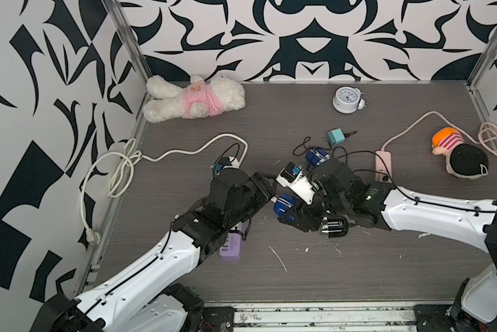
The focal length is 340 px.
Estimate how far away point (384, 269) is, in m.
0.833
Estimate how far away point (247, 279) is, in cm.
82.2
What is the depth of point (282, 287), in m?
0.808
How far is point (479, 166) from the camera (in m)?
0.915
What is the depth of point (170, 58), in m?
1.172
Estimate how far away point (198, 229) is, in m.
0.603
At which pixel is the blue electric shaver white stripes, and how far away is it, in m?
(282, 204), 0.792 m
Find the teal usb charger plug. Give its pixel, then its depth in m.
(336, 136), 1.051 m
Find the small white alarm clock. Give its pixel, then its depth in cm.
(346, 99), 112.6 cm
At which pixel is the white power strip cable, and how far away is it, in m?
(92, 236), 0.889 m
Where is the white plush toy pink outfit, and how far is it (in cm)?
(166, 101), 103.3 cm
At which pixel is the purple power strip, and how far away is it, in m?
(232, 246), 0.837 m
